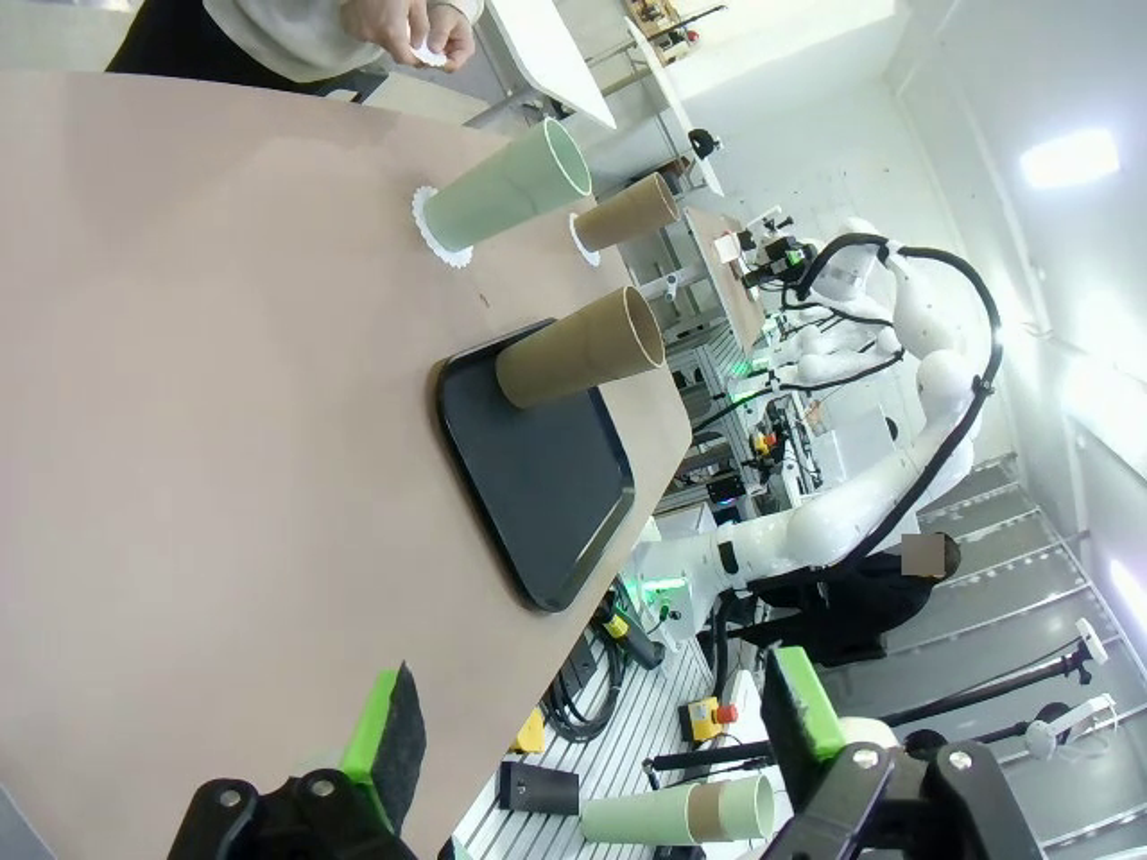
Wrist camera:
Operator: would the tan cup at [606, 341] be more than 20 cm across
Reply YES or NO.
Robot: NO
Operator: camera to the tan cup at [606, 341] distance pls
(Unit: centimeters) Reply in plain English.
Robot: Around 59.4 cm.
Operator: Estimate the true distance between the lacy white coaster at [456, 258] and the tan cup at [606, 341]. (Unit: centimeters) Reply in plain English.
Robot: Close to 19.6 cm.
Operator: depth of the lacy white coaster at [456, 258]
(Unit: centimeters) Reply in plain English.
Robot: Depth: 66.2 cm.
